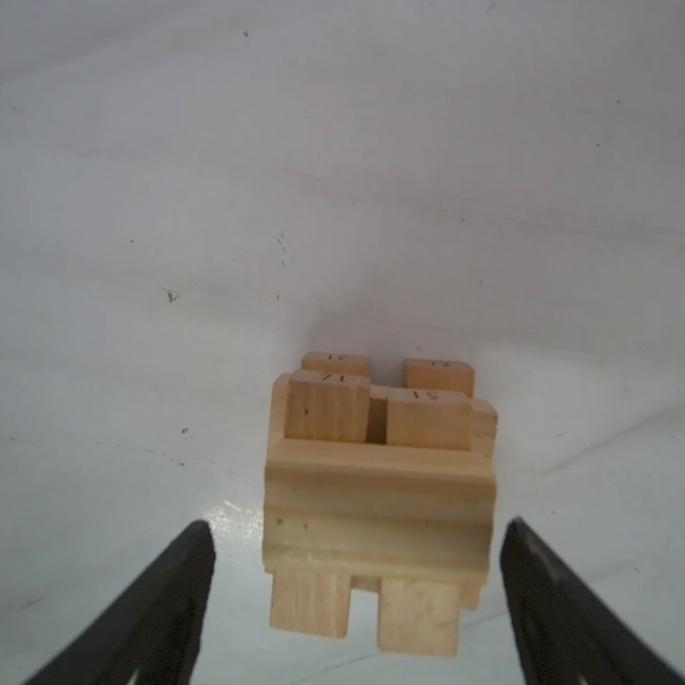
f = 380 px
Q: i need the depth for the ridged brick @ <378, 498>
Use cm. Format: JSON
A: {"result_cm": 9.9}
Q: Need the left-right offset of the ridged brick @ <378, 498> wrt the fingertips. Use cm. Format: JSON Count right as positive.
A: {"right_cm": 0.7}
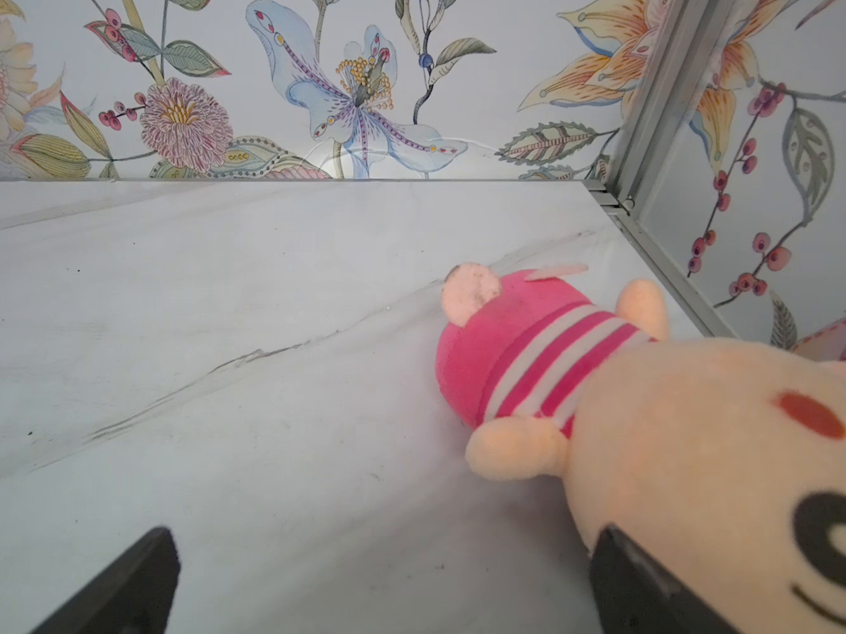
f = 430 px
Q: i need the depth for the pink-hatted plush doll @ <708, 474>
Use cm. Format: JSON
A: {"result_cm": 12.0}
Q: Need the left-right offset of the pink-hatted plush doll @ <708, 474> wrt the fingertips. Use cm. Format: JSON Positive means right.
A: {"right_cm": 9.4}
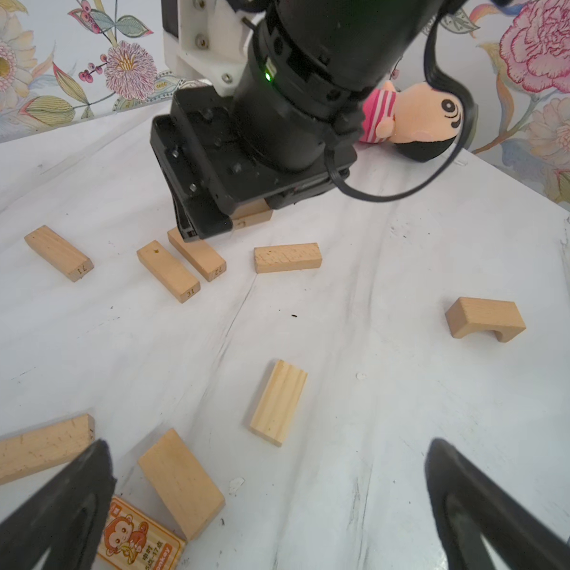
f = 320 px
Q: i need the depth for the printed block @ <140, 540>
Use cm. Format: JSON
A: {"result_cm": 20.5}
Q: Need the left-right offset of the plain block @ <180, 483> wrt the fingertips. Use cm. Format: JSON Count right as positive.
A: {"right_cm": -5.8}
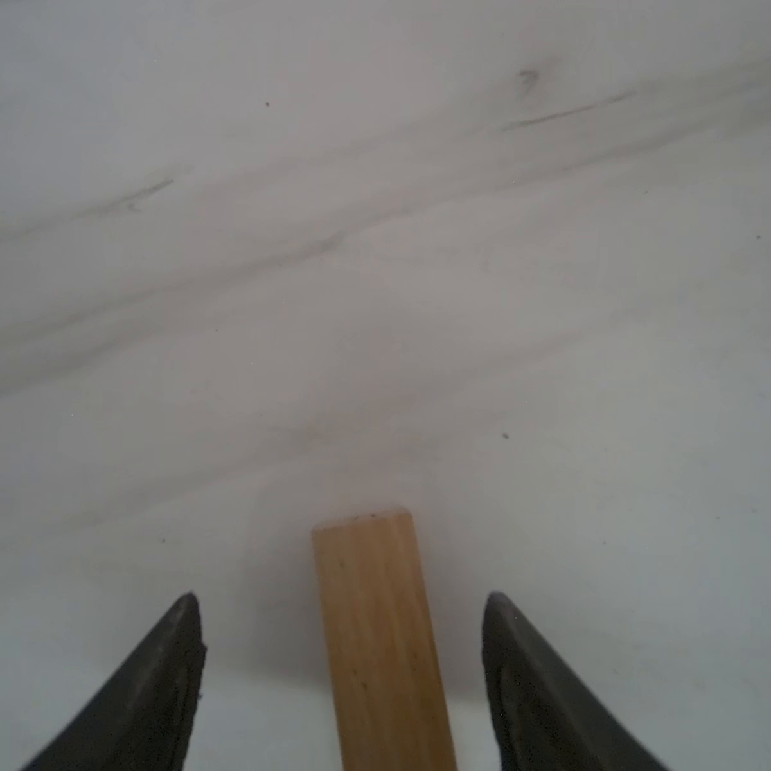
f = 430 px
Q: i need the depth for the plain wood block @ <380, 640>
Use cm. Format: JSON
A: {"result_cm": 9.7}
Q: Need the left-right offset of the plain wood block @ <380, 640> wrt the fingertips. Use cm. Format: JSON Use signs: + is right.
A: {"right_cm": 0.9}
